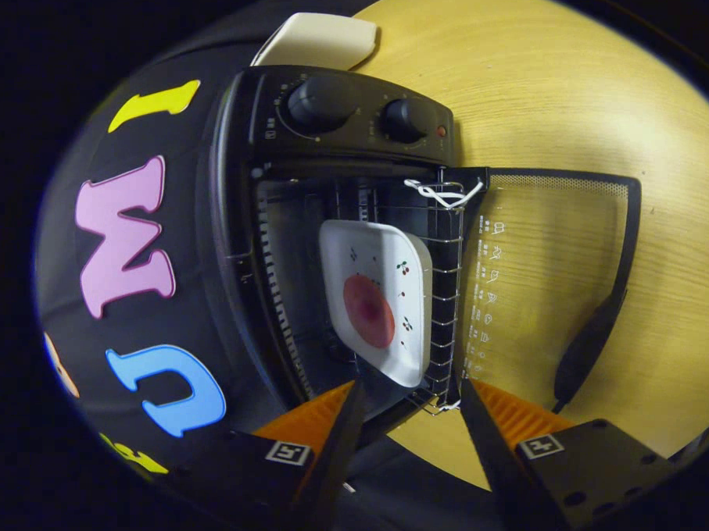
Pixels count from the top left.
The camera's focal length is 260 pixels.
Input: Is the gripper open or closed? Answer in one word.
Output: Open
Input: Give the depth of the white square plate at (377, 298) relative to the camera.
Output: 23.5 cm.
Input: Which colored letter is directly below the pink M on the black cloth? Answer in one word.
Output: U
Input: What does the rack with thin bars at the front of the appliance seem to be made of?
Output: The rack seems to be made of metal wire.
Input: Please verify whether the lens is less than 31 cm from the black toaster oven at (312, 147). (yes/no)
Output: Yes.
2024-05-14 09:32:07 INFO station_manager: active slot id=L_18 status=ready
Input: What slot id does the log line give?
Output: The log line gives the slot id as L_18.
